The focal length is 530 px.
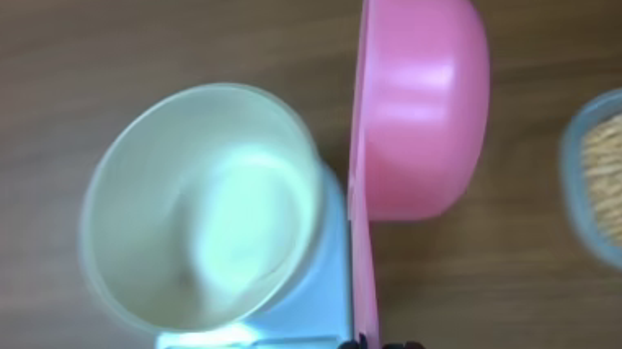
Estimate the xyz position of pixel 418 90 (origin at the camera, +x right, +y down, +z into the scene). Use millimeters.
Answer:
(25, -19, 118)

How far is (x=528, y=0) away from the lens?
429 mm

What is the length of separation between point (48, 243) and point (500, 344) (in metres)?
0.411

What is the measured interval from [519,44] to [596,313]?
0.220 meters

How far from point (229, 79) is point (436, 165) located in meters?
0.413

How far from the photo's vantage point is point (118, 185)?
1.299 feet

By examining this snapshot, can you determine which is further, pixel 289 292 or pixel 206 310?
pixel 206 310

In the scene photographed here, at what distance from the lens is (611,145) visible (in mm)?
308

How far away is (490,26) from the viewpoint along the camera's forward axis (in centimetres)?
43.4

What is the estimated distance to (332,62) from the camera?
47.7 centimetres

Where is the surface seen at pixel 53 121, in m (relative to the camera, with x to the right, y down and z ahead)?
(-0.256, -0.054, 0.571)

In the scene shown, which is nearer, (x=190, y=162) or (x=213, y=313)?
(x=213, y=313)

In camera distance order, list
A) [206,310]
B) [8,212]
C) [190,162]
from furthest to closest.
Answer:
[8,212], [190,162], [206,310]

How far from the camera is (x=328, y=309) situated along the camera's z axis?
383 millimetres

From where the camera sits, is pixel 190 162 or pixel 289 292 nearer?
pixel 289 292

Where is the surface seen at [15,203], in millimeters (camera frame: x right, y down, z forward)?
(-282, 28, 553)

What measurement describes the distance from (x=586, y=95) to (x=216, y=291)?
1.048 ft

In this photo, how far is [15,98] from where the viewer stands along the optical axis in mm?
601

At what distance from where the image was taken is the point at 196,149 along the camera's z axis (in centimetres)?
41.5

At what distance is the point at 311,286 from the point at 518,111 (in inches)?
8.27

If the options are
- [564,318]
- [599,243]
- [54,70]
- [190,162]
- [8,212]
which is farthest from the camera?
[54,70]

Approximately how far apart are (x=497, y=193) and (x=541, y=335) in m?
0.107

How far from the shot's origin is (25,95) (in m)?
0.597
